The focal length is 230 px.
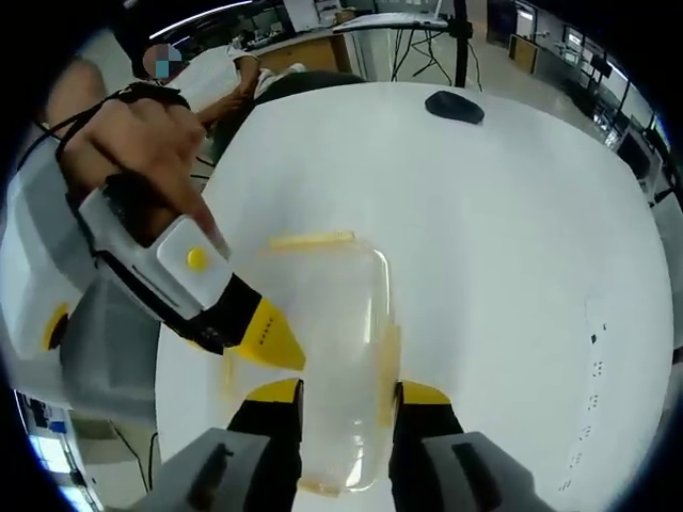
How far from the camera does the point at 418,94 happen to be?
313 mm

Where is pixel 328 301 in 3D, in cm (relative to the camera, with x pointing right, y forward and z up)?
(-1.5, 21.7, -2.7)

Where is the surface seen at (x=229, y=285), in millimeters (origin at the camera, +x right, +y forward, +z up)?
(-44, 80, -4)

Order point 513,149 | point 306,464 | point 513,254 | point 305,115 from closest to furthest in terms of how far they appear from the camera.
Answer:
point 306,464 → point 513,254 → point 513,149 → point 305,115

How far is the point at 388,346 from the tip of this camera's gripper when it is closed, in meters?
0.072

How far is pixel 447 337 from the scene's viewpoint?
0.183 m

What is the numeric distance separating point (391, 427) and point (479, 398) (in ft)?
0.285

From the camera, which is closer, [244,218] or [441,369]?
[441,369]

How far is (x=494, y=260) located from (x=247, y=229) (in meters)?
0.295

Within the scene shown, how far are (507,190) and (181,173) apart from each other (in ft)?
1.052

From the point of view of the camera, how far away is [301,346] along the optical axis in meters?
0.207

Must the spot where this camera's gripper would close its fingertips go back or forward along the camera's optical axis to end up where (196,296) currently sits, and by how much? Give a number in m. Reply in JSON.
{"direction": "back", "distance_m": 0.063}

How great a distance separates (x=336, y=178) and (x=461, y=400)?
0.932 ft

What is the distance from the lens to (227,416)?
0.639 feet

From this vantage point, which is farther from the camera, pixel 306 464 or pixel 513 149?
pixel 513 149

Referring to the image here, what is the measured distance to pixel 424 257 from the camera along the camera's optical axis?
0.212 m

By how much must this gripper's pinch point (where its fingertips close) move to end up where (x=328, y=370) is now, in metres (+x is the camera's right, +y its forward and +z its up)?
(-0.025, 0.067, -0.034)

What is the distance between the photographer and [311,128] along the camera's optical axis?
1.053ft

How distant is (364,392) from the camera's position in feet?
0.599

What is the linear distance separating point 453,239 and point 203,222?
21.8 cm

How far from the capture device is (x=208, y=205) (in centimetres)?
30.8

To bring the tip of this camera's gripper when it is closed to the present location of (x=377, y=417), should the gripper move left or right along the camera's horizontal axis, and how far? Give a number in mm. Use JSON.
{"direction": "right", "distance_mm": 19}

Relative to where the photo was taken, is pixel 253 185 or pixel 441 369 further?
pixel 253 185

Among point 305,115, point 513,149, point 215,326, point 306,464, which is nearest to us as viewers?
point 215,326

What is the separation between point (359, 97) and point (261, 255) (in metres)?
0.355

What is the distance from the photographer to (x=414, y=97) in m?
0.311

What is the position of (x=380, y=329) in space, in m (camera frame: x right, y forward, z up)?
(0.034, 0.199, -0.050)
